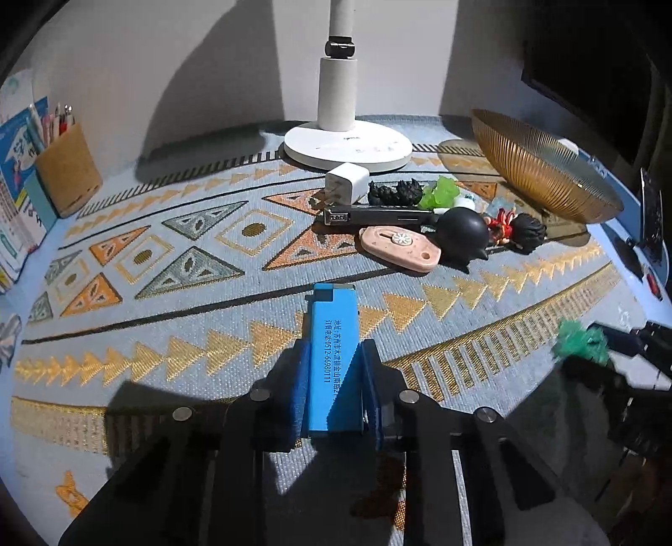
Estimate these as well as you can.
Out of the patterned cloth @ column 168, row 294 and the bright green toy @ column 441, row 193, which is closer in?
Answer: The patterned cloth
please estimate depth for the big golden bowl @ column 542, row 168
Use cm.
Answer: Approx. 17.4 cm
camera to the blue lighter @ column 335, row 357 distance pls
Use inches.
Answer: Approx. 4.4 in
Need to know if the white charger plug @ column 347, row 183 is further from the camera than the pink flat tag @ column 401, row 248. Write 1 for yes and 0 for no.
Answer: 1
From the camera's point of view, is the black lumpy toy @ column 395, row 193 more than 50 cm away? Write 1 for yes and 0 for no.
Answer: 0
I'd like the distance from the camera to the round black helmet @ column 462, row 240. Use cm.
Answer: Approx. 15.6 cm
